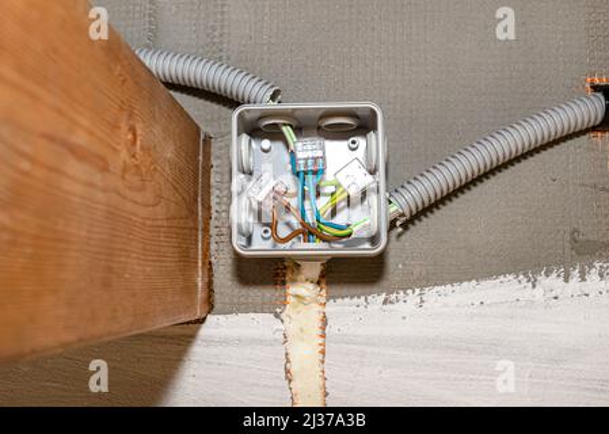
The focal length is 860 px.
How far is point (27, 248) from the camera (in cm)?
30.8
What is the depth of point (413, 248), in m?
0.495
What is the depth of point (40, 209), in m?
0.311
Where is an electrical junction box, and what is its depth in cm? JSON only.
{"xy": [308, 181], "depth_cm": 46.3}
